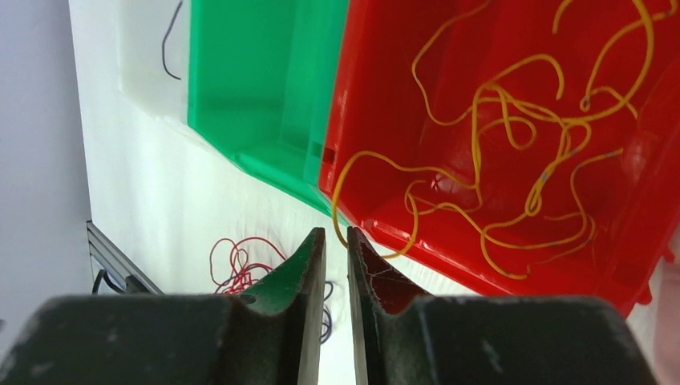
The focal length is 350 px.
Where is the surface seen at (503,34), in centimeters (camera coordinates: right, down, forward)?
(8.3, -8.0, 17.3)

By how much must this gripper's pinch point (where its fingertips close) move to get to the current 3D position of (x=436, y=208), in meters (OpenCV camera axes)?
(0.057, -0.009, 0.046)

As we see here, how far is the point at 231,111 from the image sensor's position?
24.2cm

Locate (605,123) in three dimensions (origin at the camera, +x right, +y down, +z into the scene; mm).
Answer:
(119, -31, 153)

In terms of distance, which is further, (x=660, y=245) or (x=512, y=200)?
(x=512, y=200)

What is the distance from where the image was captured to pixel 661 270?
5.87 inches

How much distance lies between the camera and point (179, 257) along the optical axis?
46.0cm

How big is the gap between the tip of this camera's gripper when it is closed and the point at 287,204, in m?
0.160

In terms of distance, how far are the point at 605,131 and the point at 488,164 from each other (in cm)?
5.2

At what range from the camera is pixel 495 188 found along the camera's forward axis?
7.39 inches

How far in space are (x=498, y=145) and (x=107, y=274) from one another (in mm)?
739

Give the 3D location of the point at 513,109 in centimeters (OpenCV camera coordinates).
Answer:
(8.9, -4.3, 17.6)

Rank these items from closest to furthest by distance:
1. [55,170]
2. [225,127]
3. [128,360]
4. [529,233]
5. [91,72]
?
1. [128,360]
2. [529,233]
3. [225,127]
4. [91,72]
5. [55,170]

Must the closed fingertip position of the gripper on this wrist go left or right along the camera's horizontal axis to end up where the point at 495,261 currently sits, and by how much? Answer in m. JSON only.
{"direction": "right", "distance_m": 0.075}

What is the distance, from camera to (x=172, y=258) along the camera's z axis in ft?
1.561

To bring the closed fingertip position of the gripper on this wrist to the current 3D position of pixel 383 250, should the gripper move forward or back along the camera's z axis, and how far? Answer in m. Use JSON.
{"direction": "forward", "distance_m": 0.088}

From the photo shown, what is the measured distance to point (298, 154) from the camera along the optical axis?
263 mm

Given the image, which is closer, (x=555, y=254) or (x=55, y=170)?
(x=555, y=254)

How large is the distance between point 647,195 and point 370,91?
0.340 ft

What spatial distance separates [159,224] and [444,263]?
1.416ft

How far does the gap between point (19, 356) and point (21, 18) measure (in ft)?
2.470

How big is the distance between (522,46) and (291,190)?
0.520 ft

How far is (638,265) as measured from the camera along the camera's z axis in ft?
0.319

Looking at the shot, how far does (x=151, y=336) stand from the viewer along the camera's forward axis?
3.2 cm

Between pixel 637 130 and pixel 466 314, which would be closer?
pixel 466 314

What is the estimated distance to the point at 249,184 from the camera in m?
0.334

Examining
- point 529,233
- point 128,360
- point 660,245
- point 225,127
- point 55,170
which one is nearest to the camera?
point 128,360
